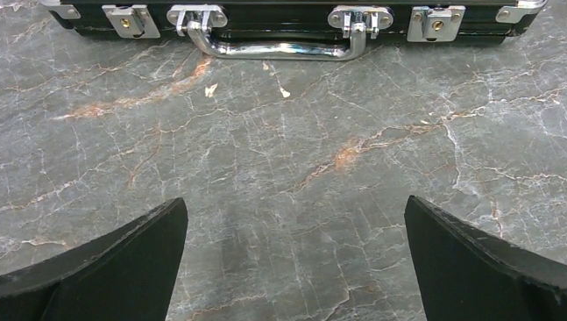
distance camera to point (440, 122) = 21.7 cm
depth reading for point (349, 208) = 20.2 cm
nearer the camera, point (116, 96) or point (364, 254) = point (364, 254)
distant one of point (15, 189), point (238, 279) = point (15, 189)
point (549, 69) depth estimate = 22.4 cm
